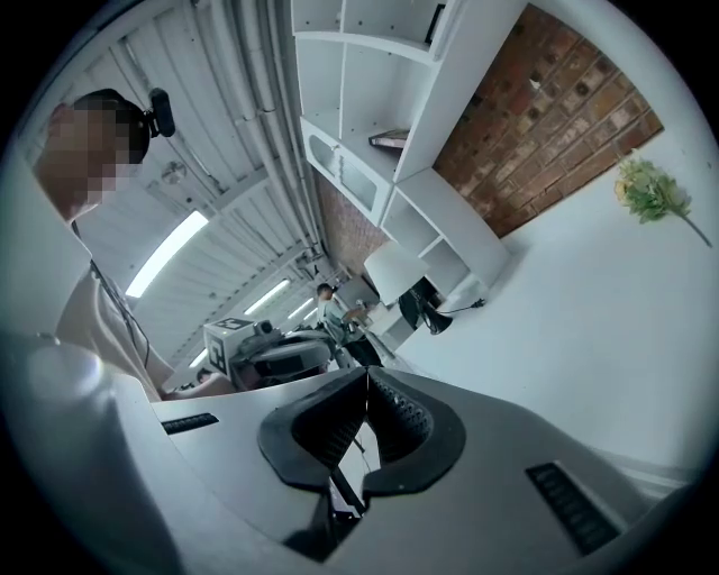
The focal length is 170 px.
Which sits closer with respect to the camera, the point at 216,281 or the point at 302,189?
the point at 302,189

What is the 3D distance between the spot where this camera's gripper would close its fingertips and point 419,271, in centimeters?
46.2

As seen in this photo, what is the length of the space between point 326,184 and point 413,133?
1638 millimetres

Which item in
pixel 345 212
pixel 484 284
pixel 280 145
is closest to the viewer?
pixel 484 284

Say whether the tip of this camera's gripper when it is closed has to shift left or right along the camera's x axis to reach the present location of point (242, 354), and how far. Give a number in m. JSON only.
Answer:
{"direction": "left", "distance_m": 0.158}

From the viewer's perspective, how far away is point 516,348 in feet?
0.81

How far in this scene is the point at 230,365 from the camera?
0.567 feet

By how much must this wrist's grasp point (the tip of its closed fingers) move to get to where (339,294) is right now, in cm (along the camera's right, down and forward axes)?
(-43.8, 7.9, 269.5)

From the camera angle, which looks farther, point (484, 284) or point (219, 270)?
point (219, 270)

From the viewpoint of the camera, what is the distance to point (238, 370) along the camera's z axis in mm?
177

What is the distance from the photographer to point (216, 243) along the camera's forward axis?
187.8 cm

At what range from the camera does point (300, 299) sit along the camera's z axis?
4.12 m

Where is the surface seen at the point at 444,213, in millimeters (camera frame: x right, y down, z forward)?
(282, -265, 557)

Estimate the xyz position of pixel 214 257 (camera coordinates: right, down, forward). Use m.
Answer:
(-2.309, -0.443, 2.040)

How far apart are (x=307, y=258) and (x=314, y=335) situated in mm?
3951

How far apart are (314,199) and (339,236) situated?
65.9 cm

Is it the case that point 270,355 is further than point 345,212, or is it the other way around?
point 345,212

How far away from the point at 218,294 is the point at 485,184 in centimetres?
408.4

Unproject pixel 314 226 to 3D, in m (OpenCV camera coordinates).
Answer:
(-0.851, -0.985, 2.597)

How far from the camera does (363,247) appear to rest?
2083 millimetres

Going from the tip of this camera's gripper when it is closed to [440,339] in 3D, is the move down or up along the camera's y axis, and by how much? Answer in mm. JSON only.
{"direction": "down", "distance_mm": 120}

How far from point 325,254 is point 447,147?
358.6cm

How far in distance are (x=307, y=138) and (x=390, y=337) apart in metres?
1.48

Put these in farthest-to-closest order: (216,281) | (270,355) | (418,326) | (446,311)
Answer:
(216,281), (418,326), (446,311), (270,355)

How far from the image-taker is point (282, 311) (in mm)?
4005

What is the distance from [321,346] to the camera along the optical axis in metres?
0.18

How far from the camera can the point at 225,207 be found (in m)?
1.39
